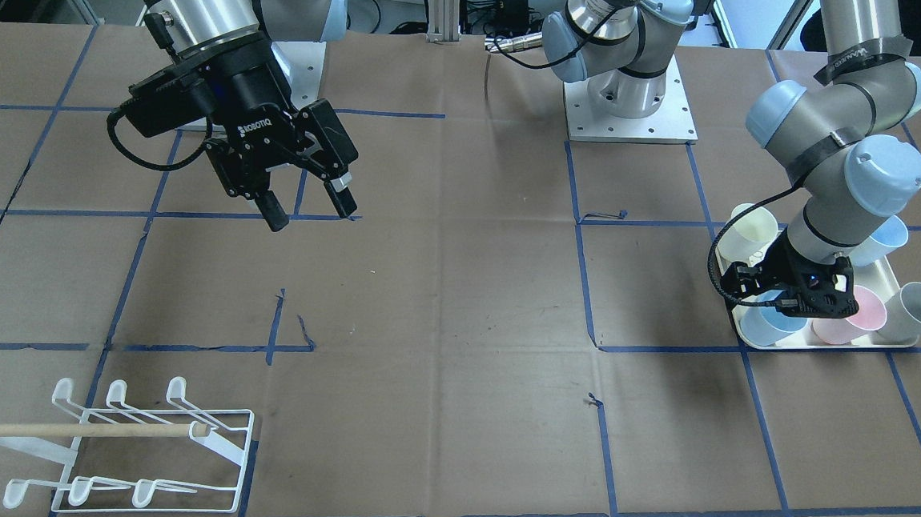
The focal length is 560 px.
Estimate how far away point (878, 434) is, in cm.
82.4
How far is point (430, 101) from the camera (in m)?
1.105
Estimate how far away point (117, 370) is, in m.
0.808
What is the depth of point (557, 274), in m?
0.930
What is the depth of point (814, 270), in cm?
67.6
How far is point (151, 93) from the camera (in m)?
0.411
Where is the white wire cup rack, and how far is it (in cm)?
(166, 474), 74.4 cm
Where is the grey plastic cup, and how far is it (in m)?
(918, 309), 0.879 m
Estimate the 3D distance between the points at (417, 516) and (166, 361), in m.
0.436
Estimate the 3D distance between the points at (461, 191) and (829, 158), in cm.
57.4
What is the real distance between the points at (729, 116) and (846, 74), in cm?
47.4
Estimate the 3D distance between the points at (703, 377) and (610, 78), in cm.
57.7
